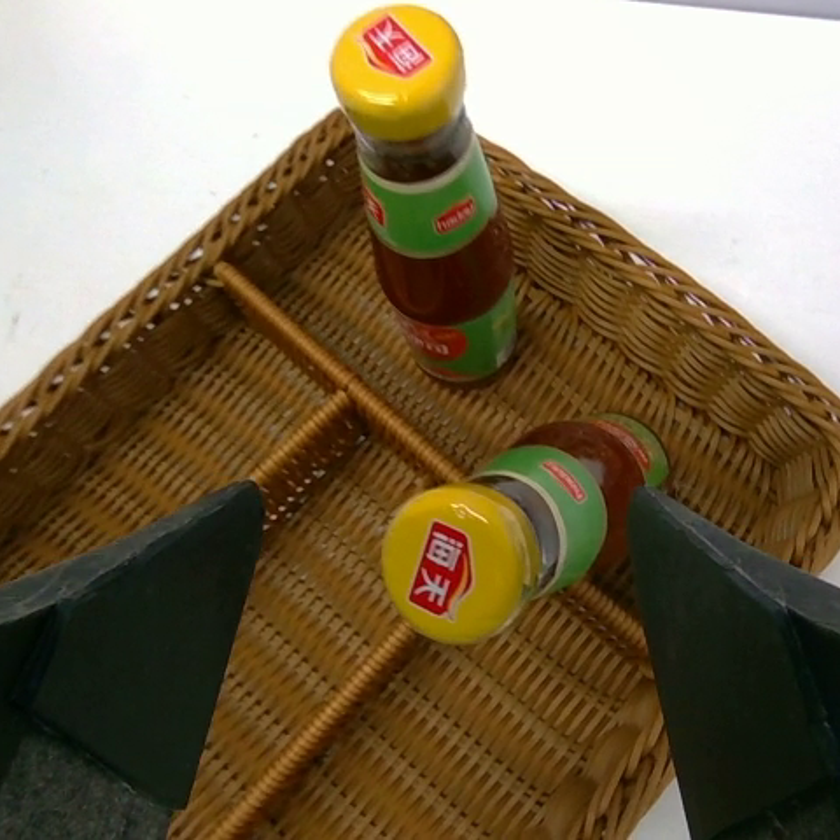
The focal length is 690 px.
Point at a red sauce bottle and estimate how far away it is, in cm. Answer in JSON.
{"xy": [441, 244], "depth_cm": 21.5}
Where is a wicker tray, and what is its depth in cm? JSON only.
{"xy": [254, 359], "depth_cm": 34.7}
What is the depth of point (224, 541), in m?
0.130
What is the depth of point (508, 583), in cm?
14.1
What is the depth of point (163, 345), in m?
0.320
